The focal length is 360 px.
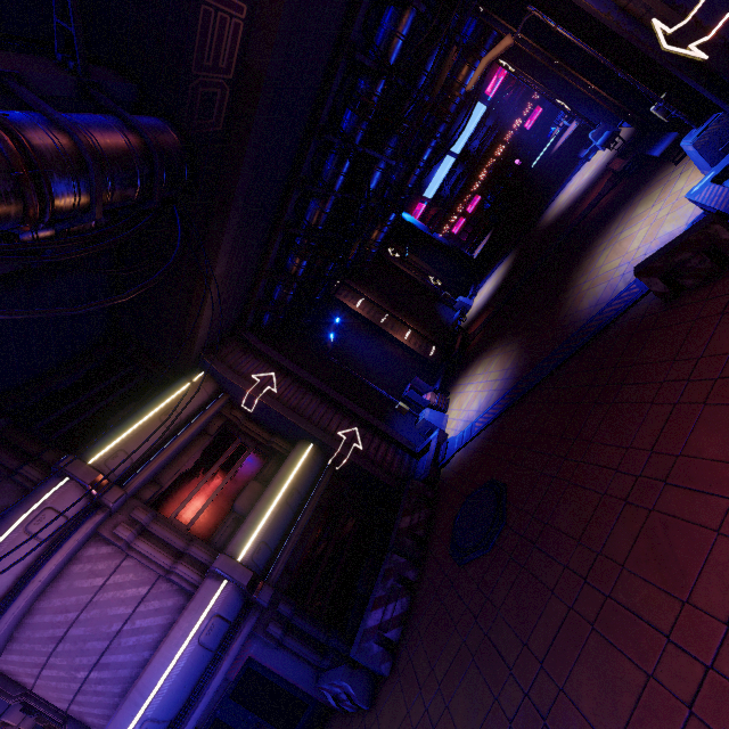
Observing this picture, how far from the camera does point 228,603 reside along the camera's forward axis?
895 centimetres

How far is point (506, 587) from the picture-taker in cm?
668

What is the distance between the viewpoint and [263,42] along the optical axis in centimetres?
699

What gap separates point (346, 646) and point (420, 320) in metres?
17.7

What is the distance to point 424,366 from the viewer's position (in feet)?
66.2

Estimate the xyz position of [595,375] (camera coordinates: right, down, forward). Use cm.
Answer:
(513, 24, 810)

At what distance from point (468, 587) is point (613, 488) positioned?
367 centimetres

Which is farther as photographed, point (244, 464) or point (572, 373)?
point (244, 464)

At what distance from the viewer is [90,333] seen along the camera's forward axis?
12.5 m

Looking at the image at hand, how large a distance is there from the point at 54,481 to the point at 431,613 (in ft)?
31.4

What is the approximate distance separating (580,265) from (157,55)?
13236mm

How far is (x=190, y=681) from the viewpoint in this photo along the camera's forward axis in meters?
8.19

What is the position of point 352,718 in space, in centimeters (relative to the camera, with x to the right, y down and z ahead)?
(-28, 828, 853)

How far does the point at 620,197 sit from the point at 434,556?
1364cm

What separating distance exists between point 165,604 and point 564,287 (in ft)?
49.9

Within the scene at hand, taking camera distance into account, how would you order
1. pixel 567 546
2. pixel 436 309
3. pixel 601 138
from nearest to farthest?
pixel 567 546 < pixel 601 138 < pixel 436 309

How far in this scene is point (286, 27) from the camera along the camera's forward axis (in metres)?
6.99

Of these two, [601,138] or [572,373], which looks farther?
[601,138]

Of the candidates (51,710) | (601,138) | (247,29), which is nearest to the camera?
(247,29)

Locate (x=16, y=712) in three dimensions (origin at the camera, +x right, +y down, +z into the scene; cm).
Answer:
(-1261, 1261, 1321)

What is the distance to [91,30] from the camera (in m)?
8.32

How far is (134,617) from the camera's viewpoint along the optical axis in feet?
29.4

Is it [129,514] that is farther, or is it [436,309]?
[436,309]
